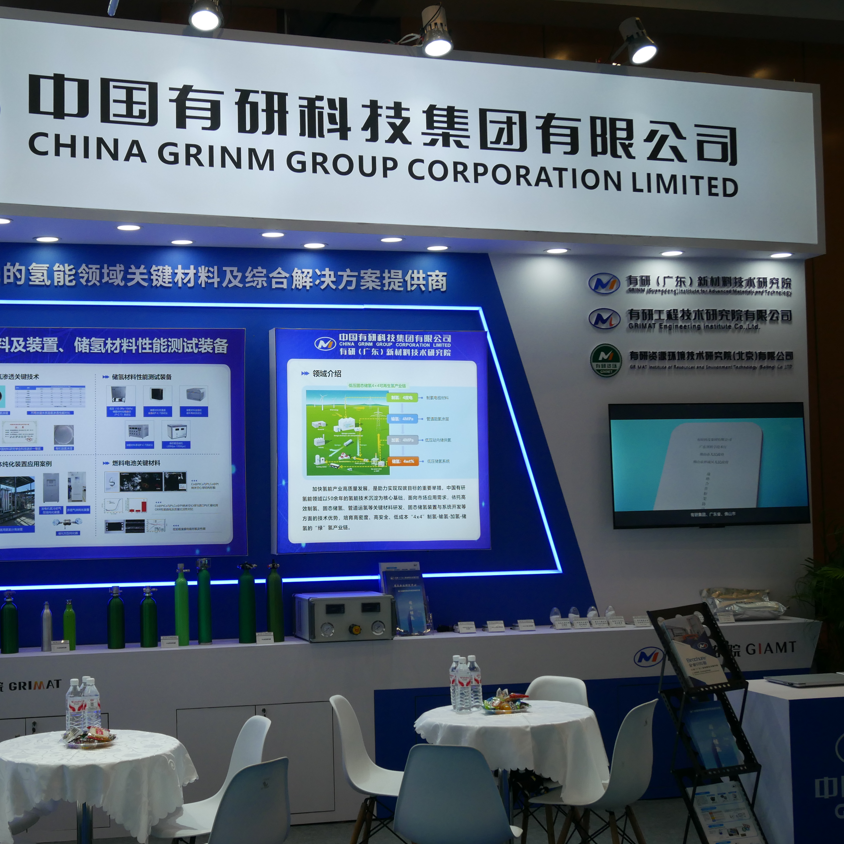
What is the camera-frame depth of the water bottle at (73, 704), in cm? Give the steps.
Opposite edges: (75, 677), (74, 732)
True size parallel to the image plane ≈ 21.1 cm
Size in the image = sqrt((75 - 74)^2 + (732 - 677)^2) = 55 px
Focal length ≈ 1330 px
Distance from the camera = focal length * true size / size in the image = 1330 * 21.1 / 55 = 510.2 cm
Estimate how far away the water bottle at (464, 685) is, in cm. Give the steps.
Opposite edges: (462, 657), (463, 713)
True size parallel to the image plane ≈ 23.8 cm
Size in the image = sqrt((463 - 462)^2 + (713 - 657)^2) = 56 px
Distance from the camera = focal length * true size / size in the image = 1330 * 23.8 / 56 = 565.2 cm
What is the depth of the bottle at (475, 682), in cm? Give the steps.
Opposite edges: (473, 655), (478, 710)
True size parallel to the image plane ≈ 23.7 cm
Size in the image = sqrt((478 - 473)^2 + (710 - 655)^2) = 55 px
Distance from the camera = focal length * true size / size in the image = 1330 * 23.7 / 55 = 573.1 cm
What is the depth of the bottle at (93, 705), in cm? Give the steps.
Opposite edges: (90, 676), (93, 727)
True size parallel to the image plane ≈ 20.0 cm
Size in the image = sqrt((93 - 90)^2 + (727 - 676)^2) = 51 px
Distance from the camera = focal length * true size / size in the image = 1330 * 20.0 / 51 = 521.6 cm
